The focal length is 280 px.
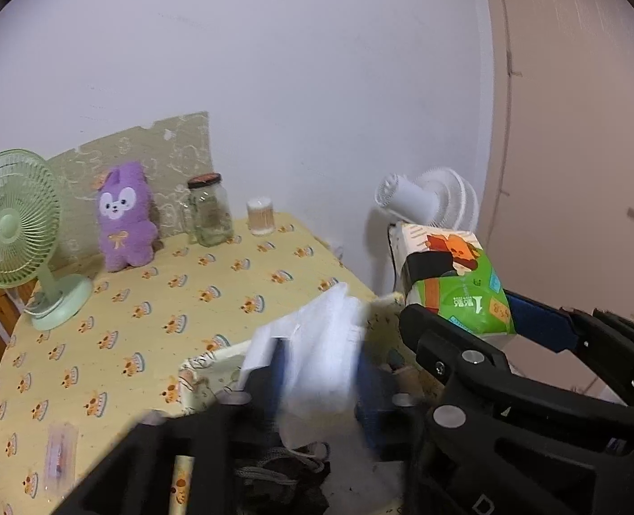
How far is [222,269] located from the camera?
46.0 centimetres

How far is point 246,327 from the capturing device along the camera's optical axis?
339mm

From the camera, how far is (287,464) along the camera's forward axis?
0.130 metres

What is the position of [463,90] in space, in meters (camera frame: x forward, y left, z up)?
(0.776, -0.530, 0.623)

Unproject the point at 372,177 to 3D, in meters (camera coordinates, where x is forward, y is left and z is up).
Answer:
(0.790, -0.164, 0.239)

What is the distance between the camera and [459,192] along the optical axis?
0.623 metres

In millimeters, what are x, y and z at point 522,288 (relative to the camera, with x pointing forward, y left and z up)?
(907, -847, -115)

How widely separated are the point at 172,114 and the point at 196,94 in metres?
0.067

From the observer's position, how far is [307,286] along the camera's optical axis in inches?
16.28

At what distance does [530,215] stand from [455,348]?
3.548 ft

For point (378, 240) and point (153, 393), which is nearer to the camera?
point (153, 393)

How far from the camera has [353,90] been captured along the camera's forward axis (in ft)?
2.094

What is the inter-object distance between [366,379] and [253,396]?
3.7 cm

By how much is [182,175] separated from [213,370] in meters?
0.518

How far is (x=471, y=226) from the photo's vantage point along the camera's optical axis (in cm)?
61.1

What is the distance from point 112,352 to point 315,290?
312 millimetres

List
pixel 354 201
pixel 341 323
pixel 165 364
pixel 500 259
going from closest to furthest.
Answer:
pixel 341 323 → pixel 165 364 → pixel 354 201 → pixel 500 259

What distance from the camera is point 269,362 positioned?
0.098 m

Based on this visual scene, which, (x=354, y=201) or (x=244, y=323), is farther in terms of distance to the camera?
(x=354, y=201)

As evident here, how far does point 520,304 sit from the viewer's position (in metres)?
0.106

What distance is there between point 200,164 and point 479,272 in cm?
60.4

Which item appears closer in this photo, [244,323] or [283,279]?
[244,323]

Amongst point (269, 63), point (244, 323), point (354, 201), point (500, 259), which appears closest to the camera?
point (244, 323)
